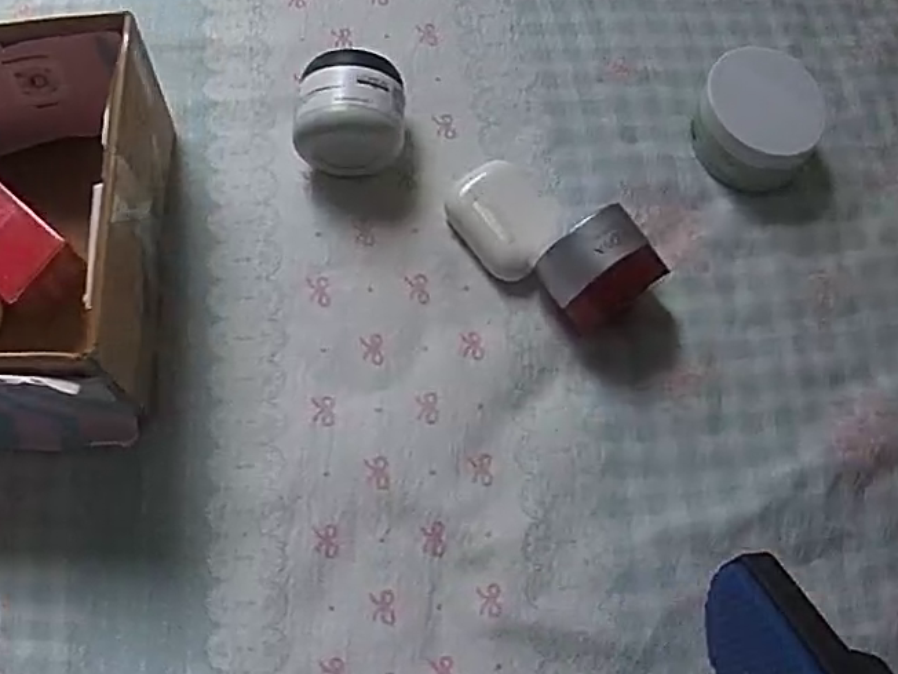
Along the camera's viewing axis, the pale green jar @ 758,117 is 38 cm out.
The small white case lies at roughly 40 cm from the camera.
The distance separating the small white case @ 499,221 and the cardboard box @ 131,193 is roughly 17 cm.
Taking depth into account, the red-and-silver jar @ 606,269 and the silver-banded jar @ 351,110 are 14 cm apart.
